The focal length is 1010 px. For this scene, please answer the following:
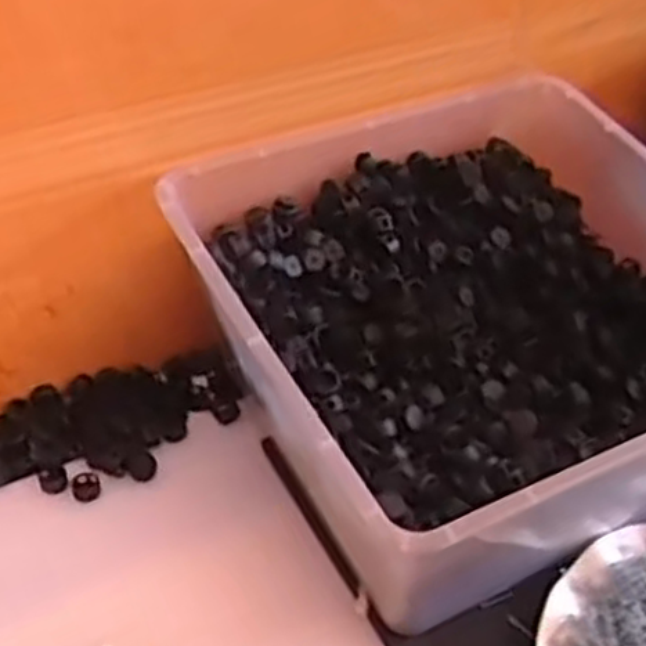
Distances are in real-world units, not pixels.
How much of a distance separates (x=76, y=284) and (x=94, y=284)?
0.037 ft

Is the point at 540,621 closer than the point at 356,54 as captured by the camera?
Yes

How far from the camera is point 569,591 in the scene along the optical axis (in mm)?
548

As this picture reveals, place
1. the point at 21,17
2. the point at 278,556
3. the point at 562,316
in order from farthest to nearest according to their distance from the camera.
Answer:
the point at 562,316, the point at 278,556, the point at 21,17

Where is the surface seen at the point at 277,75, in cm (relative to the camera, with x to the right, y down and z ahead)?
(-2.6, -14.6, 61.5)

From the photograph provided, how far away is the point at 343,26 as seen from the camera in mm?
622

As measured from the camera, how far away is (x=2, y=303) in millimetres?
634

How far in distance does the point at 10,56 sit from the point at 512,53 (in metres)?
0.33

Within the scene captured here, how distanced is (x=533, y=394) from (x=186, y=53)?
0.926 feet

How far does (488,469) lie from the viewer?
0.54 m

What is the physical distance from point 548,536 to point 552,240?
21.6 cm

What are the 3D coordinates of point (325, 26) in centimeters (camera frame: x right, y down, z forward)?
(0.3, -17.5, 61.5)

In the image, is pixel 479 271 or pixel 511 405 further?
pixel 479 271

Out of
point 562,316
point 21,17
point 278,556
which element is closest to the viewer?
point 21,17

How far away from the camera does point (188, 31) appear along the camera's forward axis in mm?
574

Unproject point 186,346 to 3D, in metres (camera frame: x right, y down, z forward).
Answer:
(-0.097, 0.018, 0.733)

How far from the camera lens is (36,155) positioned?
1.951 ft

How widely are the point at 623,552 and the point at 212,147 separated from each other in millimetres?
342

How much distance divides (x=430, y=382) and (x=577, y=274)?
0.456 feet

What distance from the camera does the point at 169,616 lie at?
56.3 centimetres

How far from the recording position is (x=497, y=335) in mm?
664

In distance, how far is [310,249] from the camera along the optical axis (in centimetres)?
64.9
